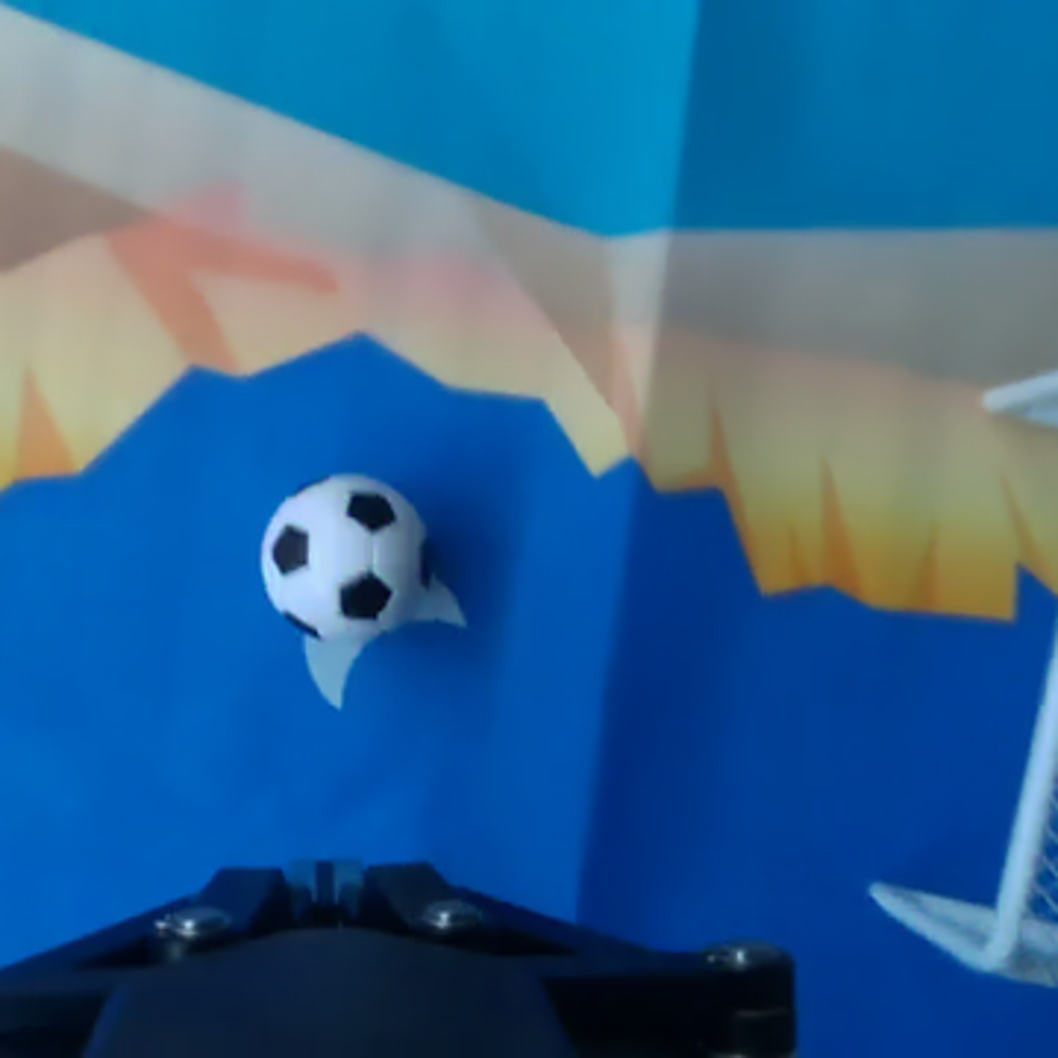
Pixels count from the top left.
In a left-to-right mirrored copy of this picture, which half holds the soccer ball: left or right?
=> right
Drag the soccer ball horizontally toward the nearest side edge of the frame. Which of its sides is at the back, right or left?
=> right
